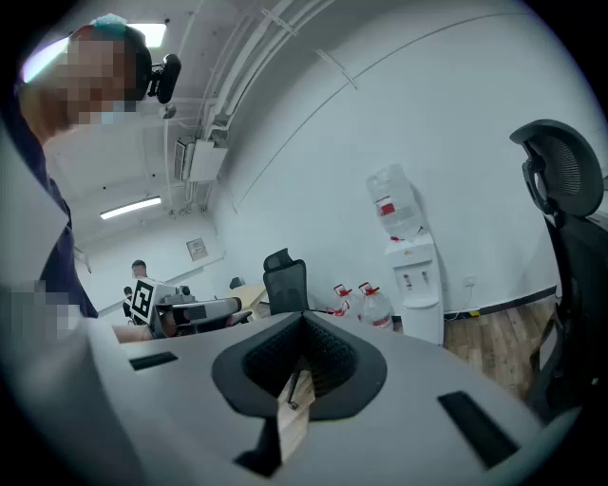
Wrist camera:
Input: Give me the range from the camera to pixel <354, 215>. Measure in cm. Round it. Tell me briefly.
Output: The depth of pixel <354, 215> is 119 cm.
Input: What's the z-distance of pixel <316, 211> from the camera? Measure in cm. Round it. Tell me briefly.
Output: The distance between the lens and pixel <316, 211> is 143 cm.
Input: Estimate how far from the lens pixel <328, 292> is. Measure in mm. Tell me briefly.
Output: Relative to the camera, pixel <328, 292> sits at a depth of 1690 mm.
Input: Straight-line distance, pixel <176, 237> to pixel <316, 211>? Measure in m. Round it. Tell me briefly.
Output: Straight-line distance, pixel <176, 237> to pixel <316, 211>: 4.02 m.
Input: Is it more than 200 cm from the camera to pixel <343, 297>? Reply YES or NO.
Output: NO
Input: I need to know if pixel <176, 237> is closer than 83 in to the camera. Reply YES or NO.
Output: NO
